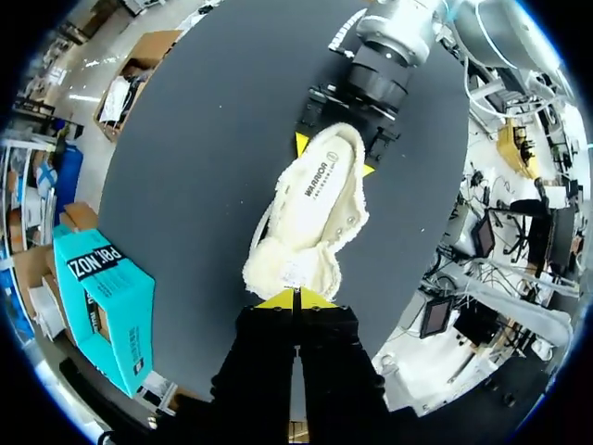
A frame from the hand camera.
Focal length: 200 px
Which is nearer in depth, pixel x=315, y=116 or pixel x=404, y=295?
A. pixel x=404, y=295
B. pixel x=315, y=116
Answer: B. pixel x=315, y=116
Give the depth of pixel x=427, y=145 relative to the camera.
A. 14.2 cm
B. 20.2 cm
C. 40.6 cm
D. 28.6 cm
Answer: D. 28.6 cm
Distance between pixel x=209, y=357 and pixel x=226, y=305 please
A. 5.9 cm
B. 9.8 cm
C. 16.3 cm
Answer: C. 16.3 cm
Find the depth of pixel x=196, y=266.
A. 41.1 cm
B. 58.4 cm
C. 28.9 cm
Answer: C. 28.9 cm
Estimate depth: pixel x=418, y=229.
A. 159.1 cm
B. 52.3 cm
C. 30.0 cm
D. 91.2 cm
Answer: C. 30.0 cm
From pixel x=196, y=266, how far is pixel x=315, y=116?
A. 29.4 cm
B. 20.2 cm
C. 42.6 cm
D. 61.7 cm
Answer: A. 29.4 cm
